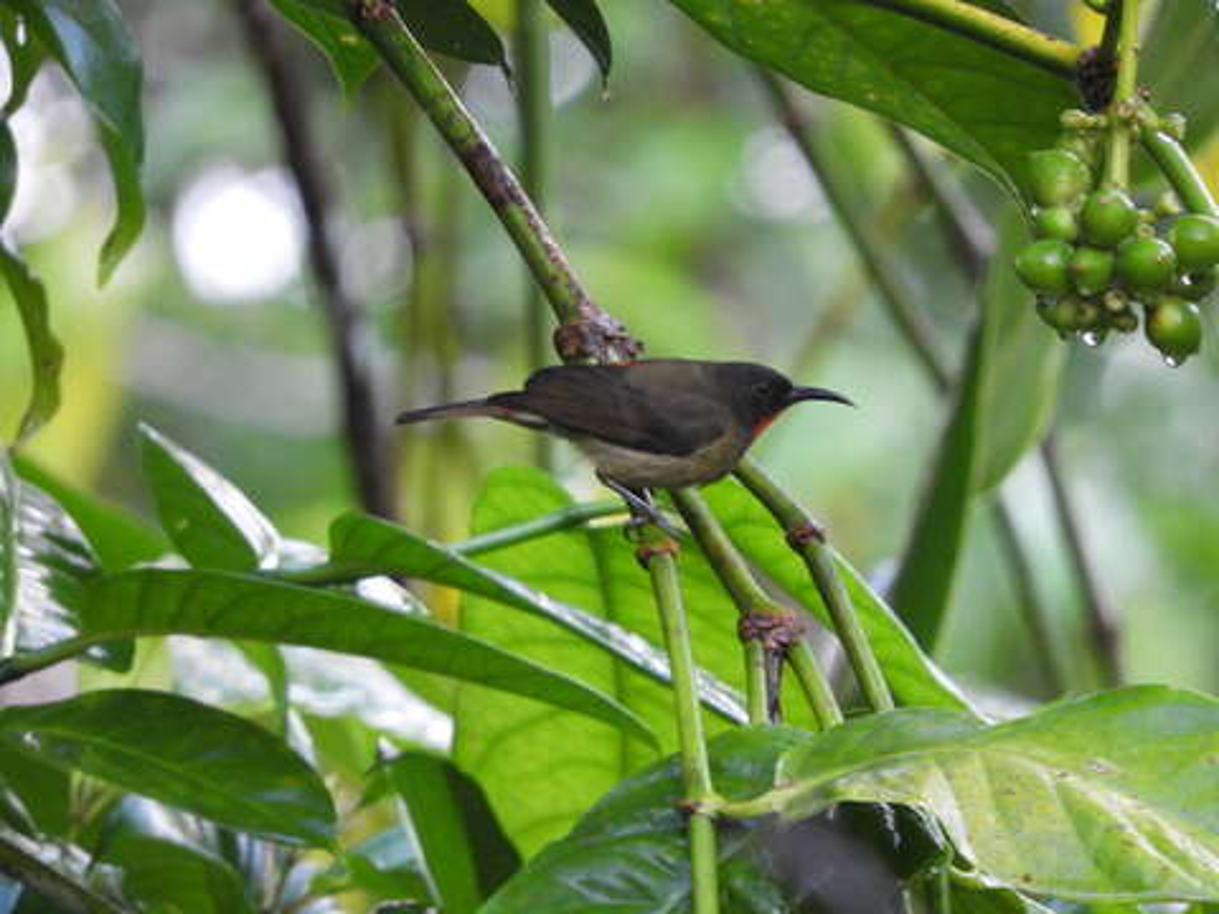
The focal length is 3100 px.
From one end to the other, the bird at 646,415 is roughly 0.12 metres.
In real life, the leaf stem at 821,580 is about 0.06 metres long.
Side to side, the width of the bird at 646,415 is about 0.04 metres.
Of the bird at 646,415 and the leaf stem at 821,580, the more remote from the camera is the bird.
